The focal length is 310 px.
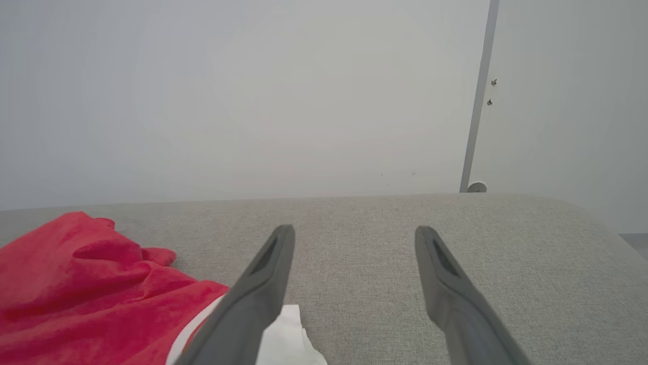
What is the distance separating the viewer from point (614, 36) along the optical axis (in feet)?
1.587

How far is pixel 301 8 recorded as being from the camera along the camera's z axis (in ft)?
1.579

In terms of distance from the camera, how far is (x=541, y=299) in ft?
0.861

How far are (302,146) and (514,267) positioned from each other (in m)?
0.406

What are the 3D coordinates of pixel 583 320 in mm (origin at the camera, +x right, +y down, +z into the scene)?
(223, 119, 241)

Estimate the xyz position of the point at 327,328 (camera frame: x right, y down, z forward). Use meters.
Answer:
(0.003, 0.121, 0.256)

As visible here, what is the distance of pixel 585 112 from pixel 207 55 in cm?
71.2

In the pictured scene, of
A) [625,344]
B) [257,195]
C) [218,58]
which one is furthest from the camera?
[257,195]

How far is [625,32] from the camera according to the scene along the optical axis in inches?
18.85

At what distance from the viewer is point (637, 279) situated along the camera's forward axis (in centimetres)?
27.7

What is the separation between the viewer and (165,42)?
0.515 metres

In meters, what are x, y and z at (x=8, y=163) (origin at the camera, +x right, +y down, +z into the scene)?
(-0.630, -0.038, 0.639)

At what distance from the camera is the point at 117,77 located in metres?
0.545

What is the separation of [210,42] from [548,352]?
0.586 m

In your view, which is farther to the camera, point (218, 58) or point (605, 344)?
point (218, 58)

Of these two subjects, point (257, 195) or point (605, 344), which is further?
point (257, 195)

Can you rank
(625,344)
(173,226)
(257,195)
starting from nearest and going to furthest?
(625,344)
(173,226)
(257,195)

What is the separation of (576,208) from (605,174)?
0.336m

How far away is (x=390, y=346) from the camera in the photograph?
238 millimetres

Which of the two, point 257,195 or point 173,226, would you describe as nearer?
point 173,226

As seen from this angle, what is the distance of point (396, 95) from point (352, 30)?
132 millimetres

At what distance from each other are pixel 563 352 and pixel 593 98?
0.548m

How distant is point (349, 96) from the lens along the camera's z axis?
0.543 meters
